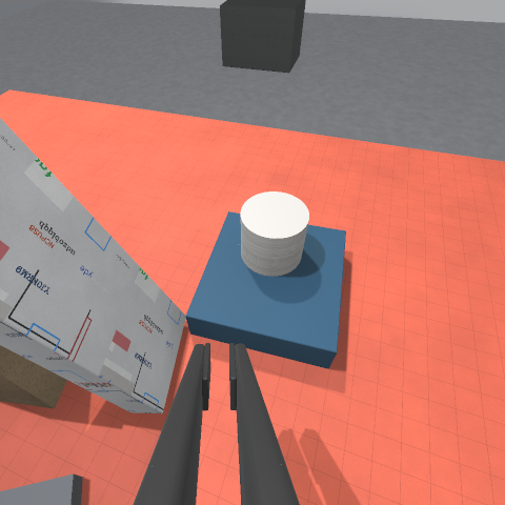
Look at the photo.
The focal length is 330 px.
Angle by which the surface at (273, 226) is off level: 0°
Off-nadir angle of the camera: 40°
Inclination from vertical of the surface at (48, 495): 90°
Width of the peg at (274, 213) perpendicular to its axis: 0.051 m
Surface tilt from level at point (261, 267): 90°
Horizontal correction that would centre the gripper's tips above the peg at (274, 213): 0.129 m
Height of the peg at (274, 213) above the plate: 0.045 m
